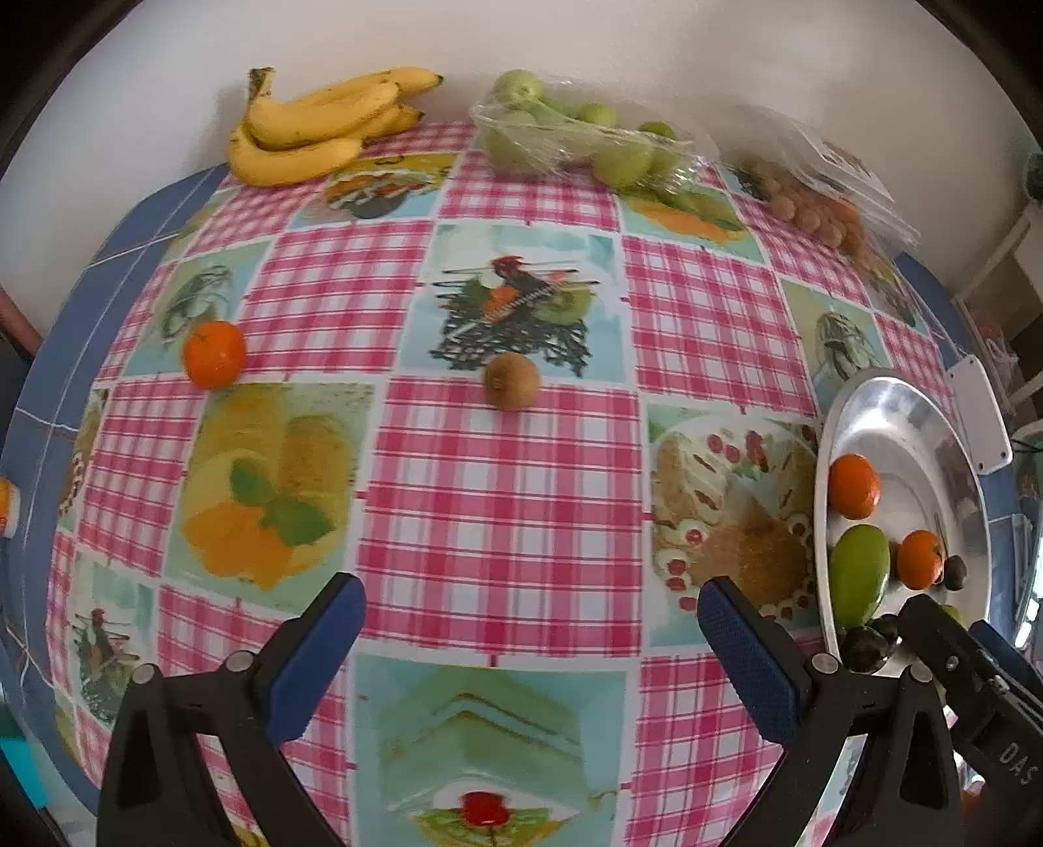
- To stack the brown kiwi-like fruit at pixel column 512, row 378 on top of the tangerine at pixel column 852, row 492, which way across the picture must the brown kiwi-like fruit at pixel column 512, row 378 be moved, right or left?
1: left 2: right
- 2: right
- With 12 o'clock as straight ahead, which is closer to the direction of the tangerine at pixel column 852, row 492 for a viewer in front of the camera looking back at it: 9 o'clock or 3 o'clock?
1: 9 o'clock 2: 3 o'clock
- 1: 9 o'clock
